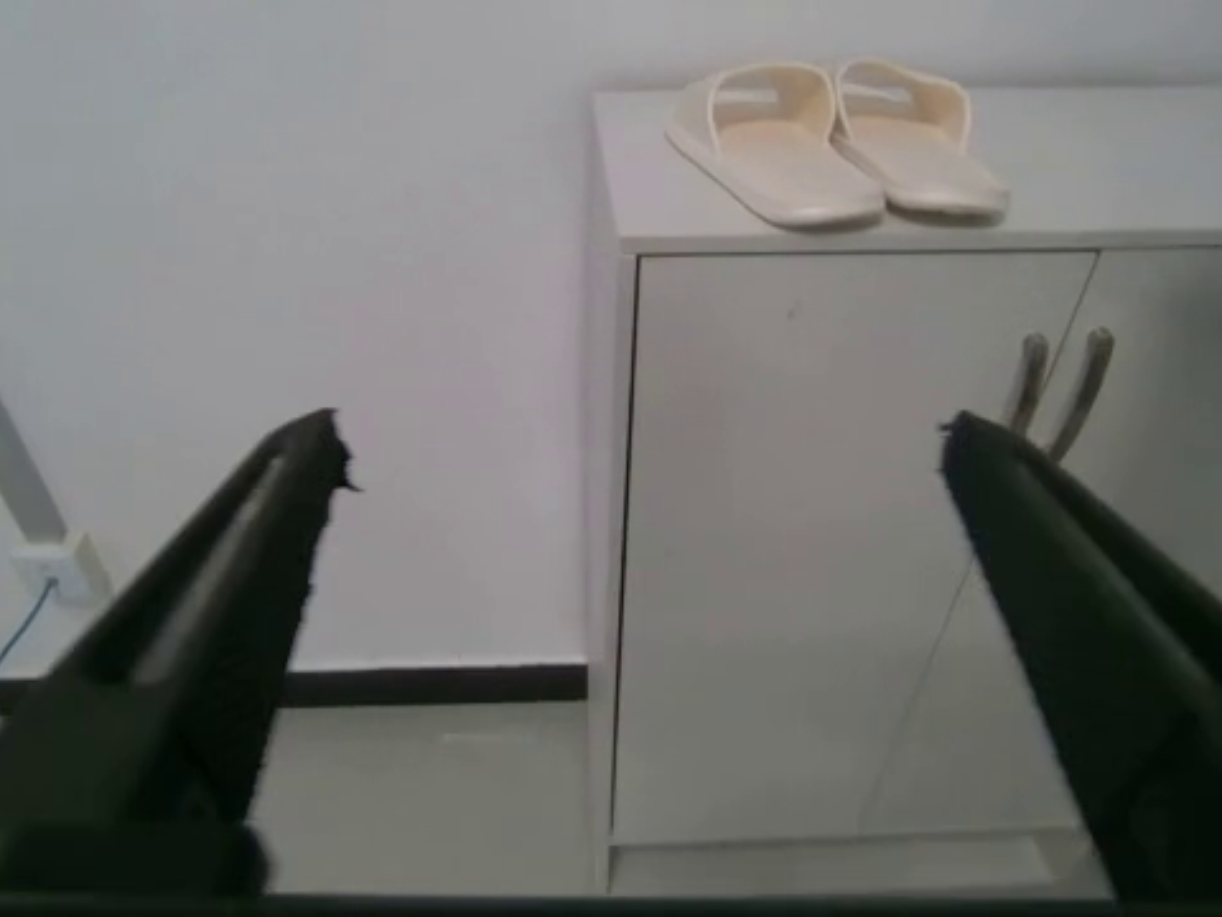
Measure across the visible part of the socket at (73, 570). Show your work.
Physical size ≈ 6.9 cm
Opposite edges: (29, 585), (101, 561)
Apparent size = √((101 - 29)² + (585 - 561)²) = 76 px
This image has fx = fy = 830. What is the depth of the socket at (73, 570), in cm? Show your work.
Depth = focal length · physical size / apparent size = 830 · 6.9 / 76 = 75.4 cm
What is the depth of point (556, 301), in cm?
62.0
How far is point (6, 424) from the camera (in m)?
0.654
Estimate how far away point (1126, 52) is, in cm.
55.6
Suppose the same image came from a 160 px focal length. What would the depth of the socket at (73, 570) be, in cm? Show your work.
Depth = focal length · physical size / apparent size = 160 · 6.9 / 76 = 14.5 cm
